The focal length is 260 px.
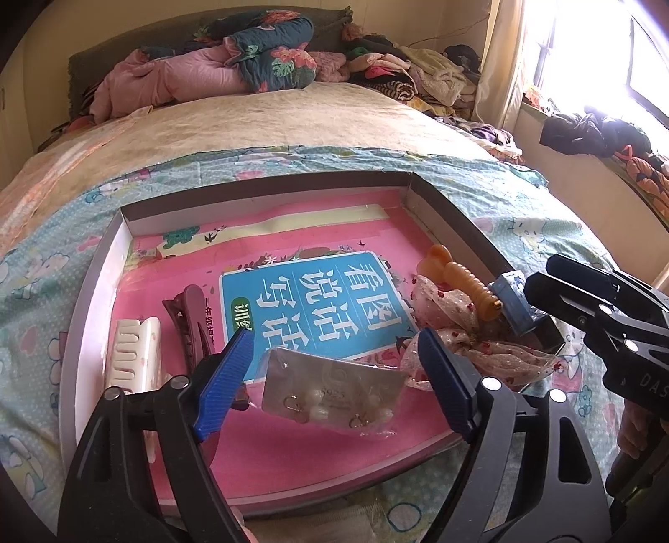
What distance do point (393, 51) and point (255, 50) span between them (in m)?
1.014

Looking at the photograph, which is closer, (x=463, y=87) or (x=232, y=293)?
(x=232, y=293)

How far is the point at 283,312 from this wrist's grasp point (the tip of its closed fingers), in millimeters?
45

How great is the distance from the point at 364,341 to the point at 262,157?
28.9cm

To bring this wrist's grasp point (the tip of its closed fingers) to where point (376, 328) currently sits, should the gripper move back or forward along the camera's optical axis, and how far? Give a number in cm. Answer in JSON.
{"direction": "forward", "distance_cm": 3.1}

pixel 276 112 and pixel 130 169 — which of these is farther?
pixel 276 112

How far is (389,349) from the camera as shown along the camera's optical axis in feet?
0.496

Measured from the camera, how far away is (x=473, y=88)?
4.118 ft

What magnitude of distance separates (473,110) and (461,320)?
1.832 meters

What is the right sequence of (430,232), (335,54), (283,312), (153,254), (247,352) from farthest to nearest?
(335,54) > (430,232) > (153,254) > (283,312) > (247,352)

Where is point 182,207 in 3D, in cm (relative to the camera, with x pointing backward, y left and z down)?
(-20.0, 13.6, -5.2)

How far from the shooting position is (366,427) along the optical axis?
0.100 meters

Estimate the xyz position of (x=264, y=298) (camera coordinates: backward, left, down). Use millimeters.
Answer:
(-166, 46, 22)

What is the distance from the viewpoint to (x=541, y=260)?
234mm

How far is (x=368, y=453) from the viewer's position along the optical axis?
0.347ft

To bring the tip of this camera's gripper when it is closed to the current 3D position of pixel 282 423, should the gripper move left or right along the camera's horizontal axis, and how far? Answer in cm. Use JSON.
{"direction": "left", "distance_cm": 2.7}

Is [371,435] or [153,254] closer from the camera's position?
[371,435]

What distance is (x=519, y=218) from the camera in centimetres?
26.7

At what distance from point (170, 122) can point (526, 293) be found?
0.779 m

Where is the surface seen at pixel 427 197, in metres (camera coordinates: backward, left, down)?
(-0.245, -0.096, -0.070)

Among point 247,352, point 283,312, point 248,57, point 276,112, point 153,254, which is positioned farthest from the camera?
point 248,57

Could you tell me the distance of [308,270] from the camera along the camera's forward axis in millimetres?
187

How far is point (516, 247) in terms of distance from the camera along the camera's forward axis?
246mm

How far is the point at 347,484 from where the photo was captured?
7.1cm

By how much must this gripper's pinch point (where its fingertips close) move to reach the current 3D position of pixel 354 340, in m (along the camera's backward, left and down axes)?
(-0.023, -0.013, 0.011)

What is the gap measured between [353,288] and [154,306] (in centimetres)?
14.6

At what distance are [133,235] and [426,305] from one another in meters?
0.259
